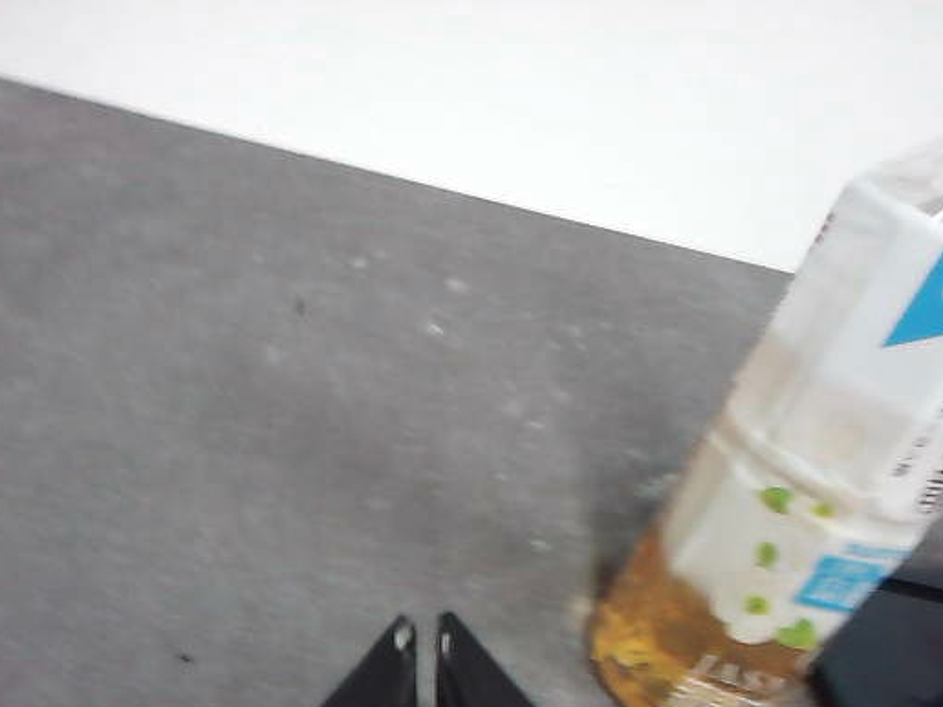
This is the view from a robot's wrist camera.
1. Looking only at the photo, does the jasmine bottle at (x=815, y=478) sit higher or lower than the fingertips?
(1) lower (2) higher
(2) higher
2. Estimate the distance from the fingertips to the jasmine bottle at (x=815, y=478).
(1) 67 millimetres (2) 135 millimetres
(2) 135 millimetres
